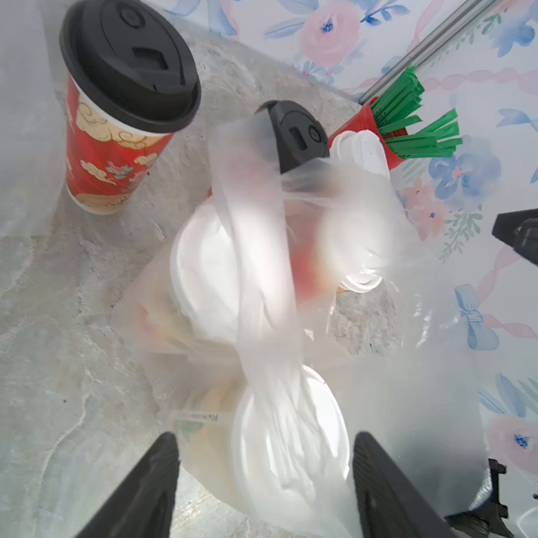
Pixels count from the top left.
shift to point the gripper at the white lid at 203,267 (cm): 4 left, 1 up
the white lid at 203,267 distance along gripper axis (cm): 10
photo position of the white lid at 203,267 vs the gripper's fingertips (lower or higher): higher
